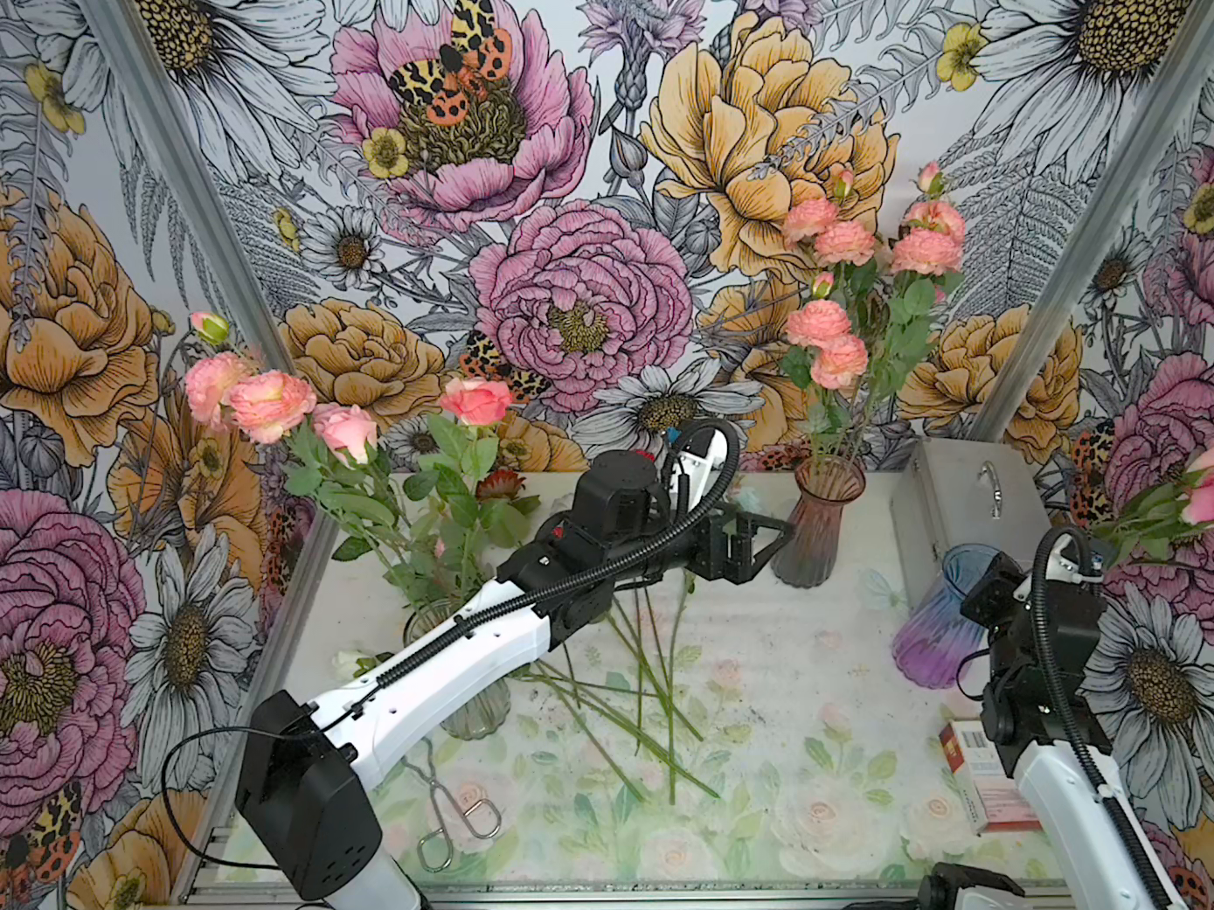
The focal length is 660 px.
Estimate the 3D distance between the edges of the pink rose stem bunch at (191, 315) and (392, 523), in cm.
26.1
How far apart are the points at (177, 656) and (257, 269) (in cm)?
55.5
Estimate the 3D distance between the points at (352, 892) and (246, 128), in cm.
88.1
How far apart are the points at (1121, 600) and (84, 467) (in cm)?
126.0
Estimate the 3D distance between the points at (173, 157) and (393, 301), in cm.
30.0
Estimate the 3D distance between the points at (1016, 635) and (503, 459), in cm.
90.4
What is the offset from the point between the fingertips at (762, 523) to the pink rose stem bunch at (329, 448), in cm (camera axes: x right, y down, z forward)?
-44.3, -7.5, -3.6
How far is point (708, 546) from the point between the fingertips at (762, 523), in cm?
11.0
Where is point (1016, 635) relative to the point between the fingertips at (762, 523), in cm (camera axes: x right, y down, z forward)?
22.2, 10.8, -7.9
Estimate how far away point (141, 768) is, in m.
0.78
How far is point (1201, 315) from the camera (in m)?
0.77
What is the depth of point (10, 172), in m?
0.61
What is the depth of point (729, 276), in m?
0.98
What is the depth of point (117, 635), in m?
0.74
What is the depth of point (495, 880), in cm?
80.7
